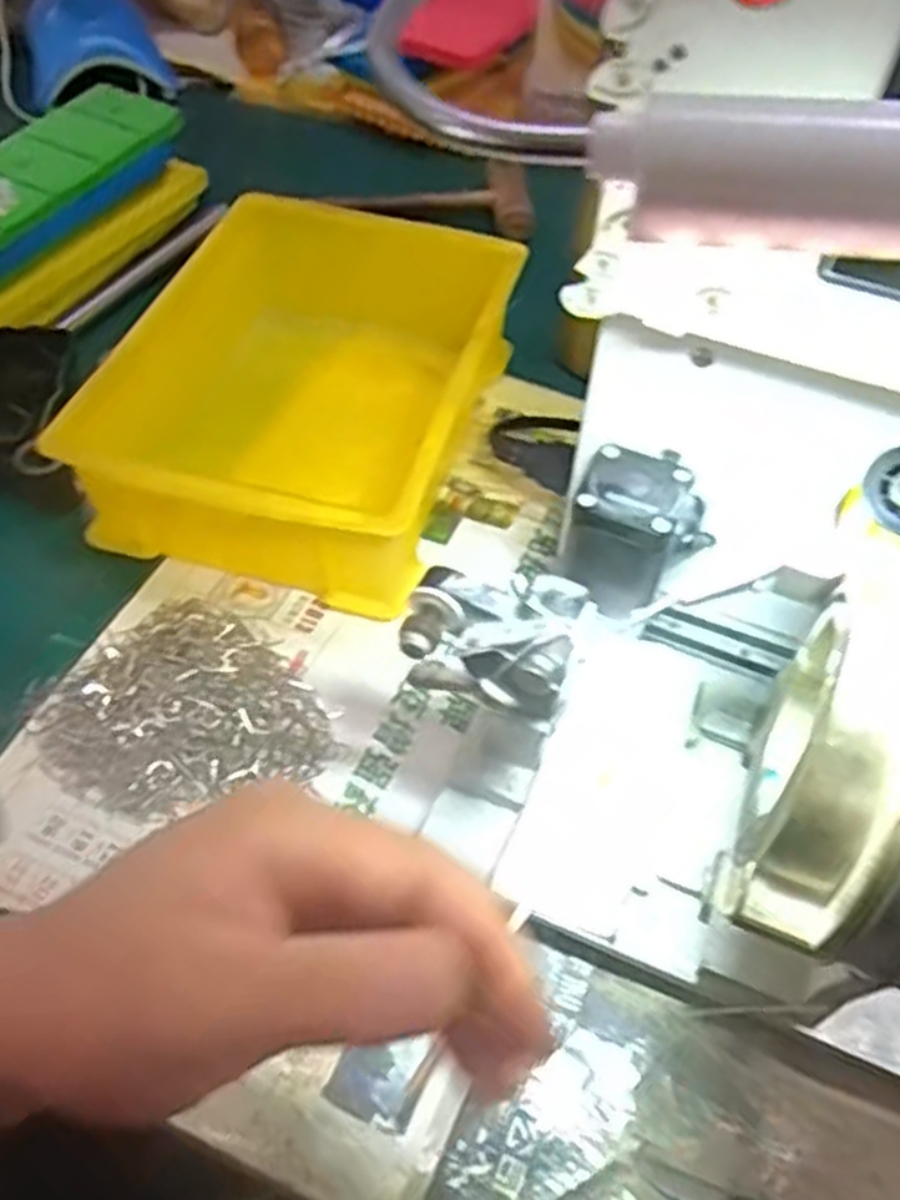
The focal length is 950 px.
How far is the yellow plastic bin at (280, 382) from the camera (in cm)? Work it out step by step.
Opposite edges: (42, 430), (424, 528)
True size ≈ 22.0 cm
Size in the image = √((424 - 42)² + (528 - 430)²) = 394 px
Distance from the camera = focal length · true size / size in the image = 950 · 22.0 / 394 = 53.0 cm
